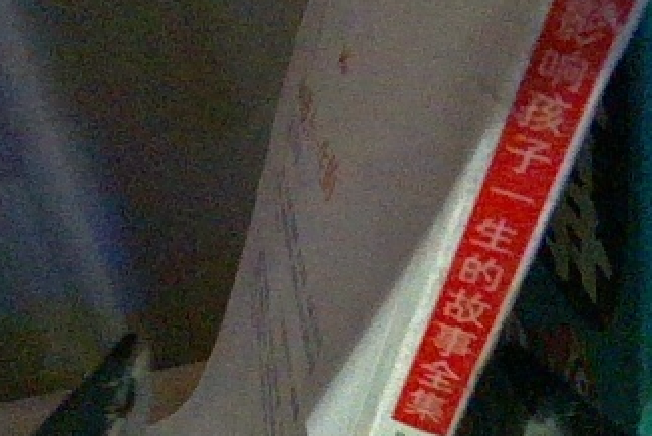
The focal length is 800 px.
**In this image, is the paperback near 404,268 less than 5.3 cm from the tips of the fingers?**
yes

